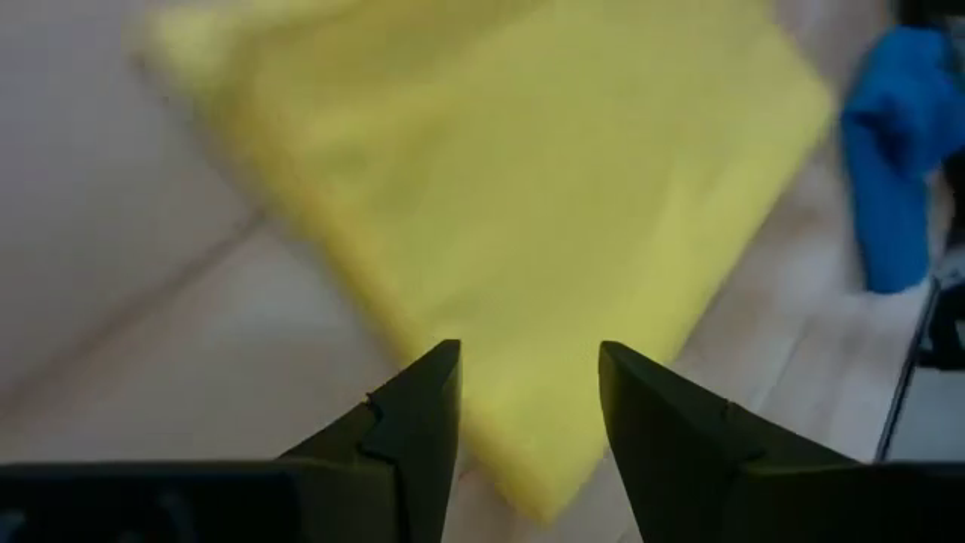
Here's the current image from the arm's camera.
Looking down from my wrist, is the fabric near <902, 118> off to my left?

nope

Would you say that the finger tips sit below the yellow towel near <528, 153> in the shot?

yep

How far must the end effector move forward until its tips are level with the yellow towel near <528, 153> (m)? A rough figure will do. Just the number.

0.07

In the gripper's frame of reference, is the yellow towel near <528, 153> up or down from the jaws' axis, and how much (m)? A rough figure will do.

0.04 up

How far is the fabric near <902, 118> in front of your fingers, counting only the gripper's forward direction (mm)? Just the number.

230

